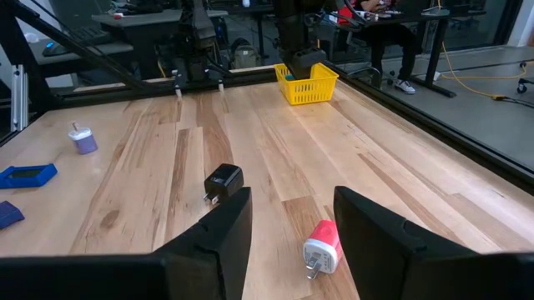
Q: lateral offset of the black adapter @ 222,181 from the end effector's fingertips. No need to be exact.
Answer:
7 centimeters left.
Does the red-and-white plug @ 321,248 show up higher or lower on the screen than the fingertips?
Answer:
Lower.
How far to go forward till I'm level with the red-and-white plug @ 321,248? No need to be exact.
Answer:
About 8 centimeters.
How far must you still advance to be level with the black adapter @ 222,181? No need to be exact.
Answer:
About 18 centimeters.
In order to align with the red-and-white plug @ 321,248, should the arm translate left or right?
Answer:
Right.
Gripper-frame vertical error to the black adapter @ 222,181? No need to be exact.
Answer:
9 centimeters down.
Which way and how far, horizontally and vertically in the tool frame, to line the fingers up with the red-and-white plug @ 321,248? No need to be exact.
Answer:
3 centimeters right; 10 centimeters down.
